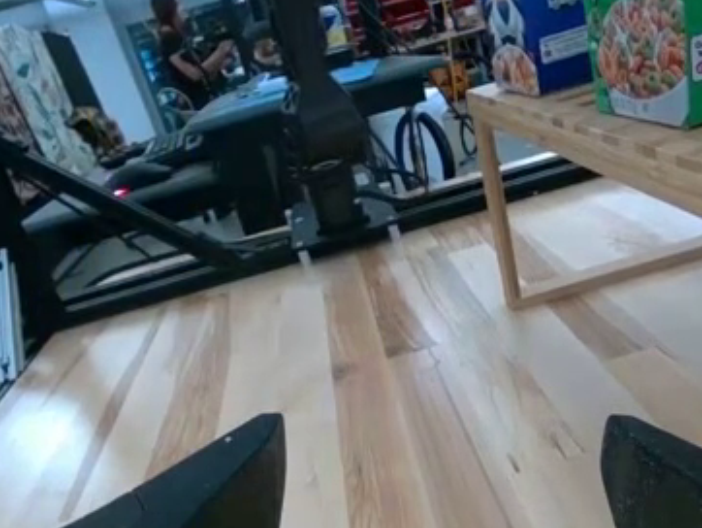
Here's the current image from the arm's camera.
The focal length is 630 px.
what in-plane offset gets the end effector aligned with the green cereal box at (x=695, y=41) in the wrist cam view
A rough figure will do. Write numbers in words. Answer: Right by eighty-nine millimetres, up by seventy-four millimetres
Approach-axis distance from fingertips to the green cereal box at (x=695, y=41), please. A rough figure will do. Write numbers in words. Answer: One hundred twenty-seven millimetres
